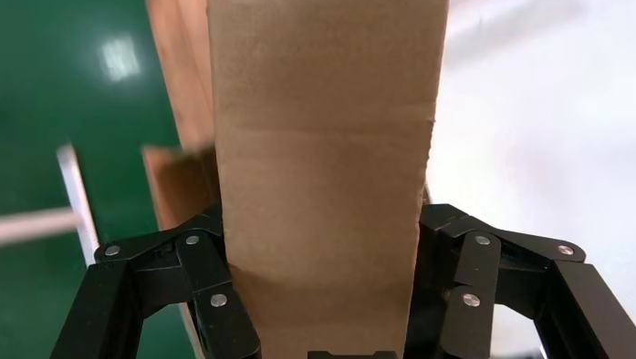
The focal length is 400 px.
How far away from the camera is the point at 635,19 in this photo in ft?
1.700

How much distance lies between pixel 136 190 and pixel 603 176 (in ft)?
2.295

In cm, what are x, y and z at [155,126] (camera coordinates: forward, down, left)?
(63.1, -8.7, 26.4)

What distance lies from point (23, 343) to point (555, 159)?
980mm

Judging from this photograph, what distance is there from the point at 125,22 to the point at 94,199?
0.988ft

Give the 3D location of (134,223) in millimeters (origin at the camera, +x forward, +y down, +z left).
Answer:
(665, 76, 315)

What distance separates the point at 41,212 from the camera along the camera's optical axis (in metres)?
0.683

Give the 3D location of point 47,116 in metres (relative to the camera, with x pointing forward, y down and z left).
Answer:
(0.650, -0.109, 0.462)

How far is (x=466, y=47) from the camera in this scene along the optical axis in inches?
21.56

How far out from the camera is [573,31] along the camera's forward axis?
0.529 meters

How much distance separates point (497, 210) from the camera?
57.6 cm

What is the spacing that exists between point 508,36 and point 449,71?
0.086 metres

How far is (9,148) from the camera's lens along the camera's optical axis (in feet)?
2.198

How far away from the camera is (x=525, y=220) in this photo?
57.4 centimetres

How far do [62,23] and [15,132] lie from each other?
0.692 ft

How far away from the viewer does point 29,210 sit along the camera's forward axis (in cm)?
68.6

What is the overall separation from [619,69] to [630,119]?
6.8 centimetres

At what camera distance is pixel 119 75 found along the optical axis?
0.623 m
